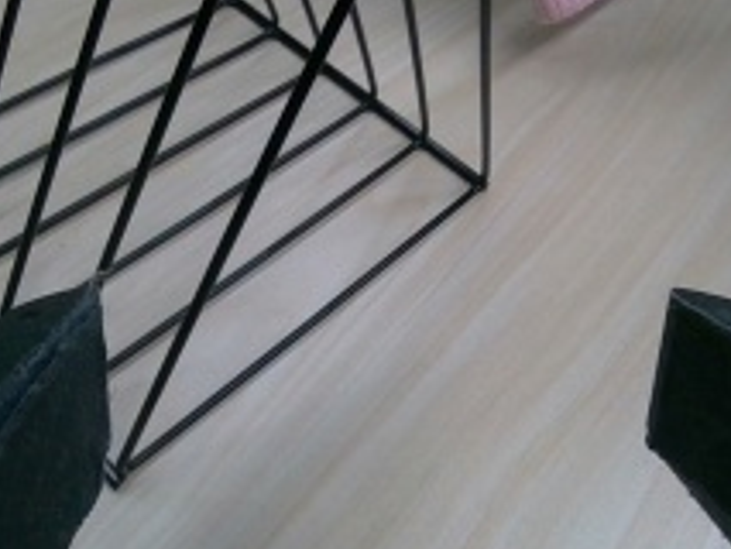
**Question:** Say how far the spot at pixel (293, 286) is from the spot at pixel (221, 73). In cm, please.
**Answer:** 12.0 cm.

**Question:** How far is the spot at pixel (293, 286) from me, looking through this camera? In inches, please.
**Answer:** 10.9 in.

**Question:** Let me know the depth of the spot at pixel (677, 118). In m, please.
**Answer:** 0.382 m.

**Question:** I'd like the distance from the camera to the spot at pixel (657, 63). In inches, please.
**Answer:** 16.0 in.

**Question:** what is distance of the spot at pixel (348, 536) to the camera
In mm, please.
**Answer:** 228 mm.

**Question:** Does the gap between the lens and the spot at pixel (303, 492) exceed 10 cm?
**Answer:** Yes.

